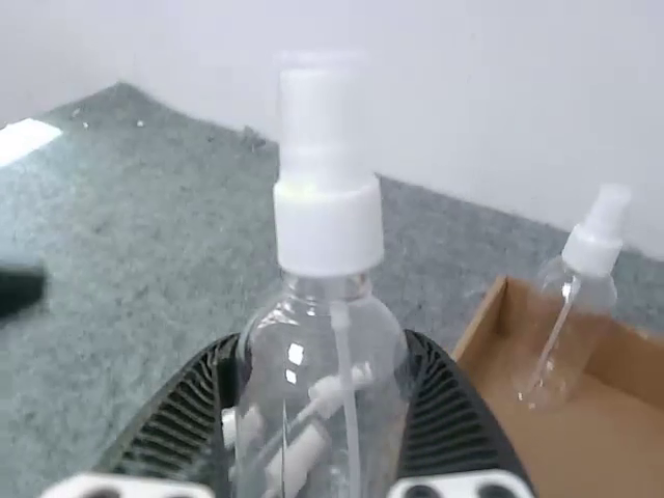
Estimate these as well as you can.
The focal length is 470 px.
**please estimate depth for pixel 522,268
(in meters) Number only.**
0.394

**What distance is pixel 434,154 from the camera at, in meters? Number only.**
0.480

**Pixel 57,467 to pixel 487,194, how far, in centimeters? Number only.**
41.5

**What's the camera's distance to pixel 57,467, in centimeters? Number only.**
25.1

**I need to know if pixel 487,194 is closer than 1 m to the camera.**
yes

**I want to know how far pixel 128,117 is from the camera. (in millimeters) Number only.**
532

